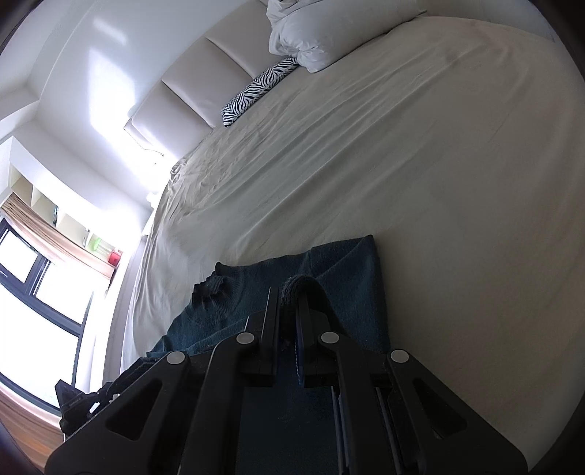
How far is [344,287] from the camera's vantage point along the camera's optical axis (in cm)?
23.5

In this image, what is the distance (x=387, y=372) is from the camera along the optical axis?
62mm

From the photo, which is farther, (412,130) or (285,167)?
(285,167)

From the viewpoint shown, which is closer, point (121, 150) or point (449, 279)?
point (449, 279)

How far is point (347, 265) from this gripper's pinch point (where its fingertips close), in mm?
134

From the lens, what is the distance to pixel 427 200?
22.2cm

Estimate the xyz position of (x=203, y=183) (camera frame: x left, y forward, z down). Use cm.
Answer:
(35.2, 89.0, -22.0)

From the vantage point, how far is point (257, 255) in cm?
36.9

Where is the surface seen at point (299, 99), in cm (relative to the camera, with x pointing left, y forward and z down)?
(-4.2, 68.2, -46.7)

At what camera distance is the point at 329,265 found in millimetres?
264

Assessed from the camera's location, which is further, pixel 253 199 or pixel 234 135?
pixel 234 135

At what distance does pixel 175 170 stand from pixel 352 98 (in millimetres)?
1536

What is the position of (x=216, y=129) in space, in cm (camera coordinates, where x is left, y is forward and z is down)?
(50.0, 141.8, -74.6)

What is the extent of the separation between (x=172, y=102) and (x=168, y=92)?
97 millimetres

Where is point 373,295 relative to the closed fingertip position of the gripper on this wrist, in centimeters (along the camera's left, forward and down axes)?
(-8.2, 7.7, 2.2)

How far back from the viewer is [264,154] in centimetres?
59.9

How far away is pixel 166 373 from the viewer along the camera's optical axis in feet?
0.185

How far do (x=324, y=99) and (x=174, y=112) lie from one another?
1.350 metres

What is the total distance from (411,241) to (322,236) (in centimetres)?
12.0

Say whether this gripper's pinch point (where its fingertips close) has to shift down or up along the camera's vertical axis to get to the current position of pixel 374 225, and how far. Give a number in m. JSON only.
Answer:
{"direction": "up", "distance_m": 0.048}

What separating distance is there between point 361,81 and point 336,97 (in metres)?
0.085

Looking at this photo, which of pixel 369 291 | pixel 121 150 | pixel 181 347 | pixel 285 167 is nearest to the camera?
pixel 369 291

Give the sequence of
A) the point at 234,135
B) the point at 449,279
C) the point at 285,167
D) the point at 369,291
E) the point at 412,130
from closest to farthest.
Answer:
the point at 449,279
the point at 369,291
the point at 412,130
the point at 285,167
the point at 234,135

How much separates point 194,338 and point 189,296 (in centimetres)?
11.5

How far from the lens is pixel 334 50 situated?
62.7 centimetres

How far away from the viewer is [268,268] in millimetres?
323

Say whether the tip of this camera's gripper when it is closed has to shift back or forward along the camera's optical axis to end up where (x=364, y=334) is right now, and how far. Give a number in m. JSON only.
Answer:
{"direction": "forward", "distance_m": 0.061}
